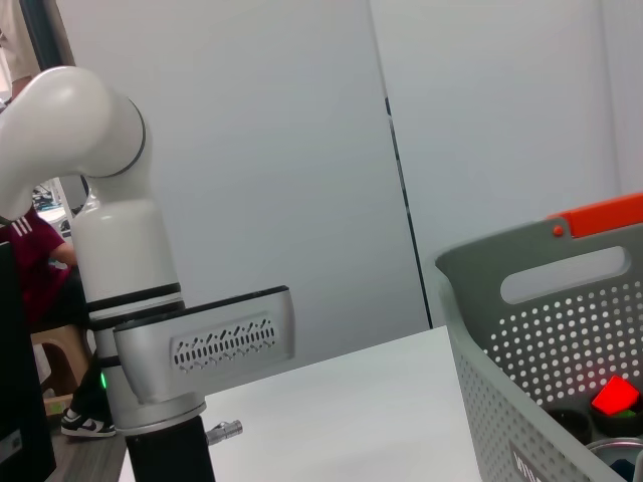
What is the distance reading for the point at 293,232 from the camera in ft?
2.761

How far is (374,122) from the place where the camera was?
0.814m

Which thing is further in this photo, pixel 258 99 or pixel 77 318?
pixel 77 318

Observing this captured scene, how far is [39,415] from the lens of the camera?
2.813ft

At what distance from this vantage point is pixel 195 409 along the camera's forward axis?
0.407 meters

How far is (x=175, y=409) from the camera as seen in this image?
39.9 cm

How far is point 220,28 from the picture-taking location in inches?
30.22

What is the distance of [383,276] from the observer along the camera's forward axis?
2.854ft

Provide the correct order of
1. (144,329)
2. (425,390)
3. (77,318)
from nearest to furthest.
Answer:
(144,329)
(425,390)
(77,318)

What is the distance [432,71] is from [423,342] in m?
0.351

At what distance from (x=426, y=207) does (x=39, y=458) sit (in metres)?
0.646

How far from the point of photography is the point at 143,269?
1.372ft

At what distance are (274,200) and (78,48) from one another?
0.304 meters

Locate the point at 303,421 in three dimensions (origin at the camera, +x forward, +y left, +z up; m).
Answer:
(0.654, 0.025, -0.189)

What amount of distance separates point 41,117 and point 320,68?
1.522 ft

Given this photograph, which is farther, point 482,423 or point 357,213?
point 357,213

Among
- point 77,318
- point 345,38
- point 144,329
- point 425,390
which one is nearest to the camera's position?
point 144,329

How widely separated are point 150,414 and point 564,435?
9.80 inches

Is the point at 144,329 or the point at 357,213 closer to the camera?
the point at 144,329

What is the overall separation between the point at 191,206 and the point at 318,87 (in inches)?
9.07

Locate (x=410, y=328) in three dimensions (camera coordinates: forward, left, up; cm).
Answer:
(89.3, -12.2, -12.3)

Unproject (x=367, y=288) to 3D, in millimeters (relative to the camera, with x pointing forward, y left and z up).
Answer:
(872, -57, -63)

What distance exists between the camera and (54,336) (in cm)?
227.3
